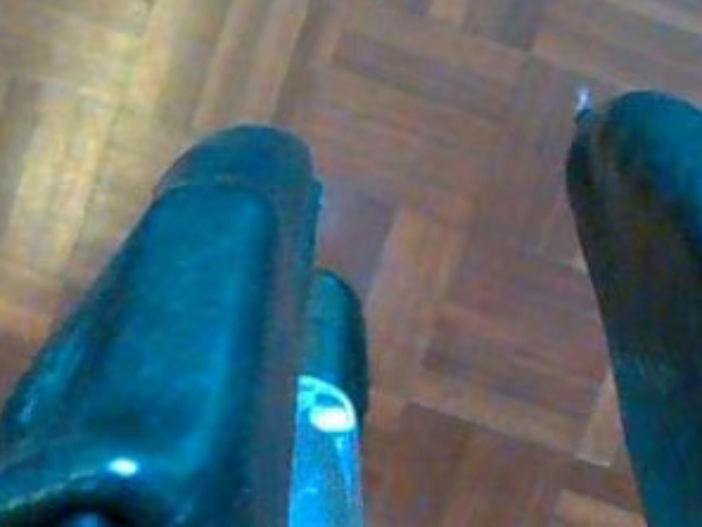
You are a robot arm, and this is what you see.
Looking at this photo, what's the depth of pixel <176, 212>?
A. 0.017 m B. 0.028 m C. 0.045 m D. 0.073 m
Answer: D
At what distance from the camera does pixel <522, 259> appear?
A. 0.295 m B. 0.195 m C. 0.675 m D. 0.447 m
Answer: C
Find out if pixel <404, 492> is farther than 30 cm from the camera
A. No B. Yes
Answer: B
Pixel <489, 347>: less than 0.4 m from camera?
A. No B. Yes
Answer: A
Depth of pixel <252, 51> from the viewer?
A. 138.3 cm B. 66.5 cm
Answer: B
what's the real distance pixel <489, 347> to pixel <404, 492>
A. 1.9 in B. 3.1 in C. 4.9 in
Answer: C
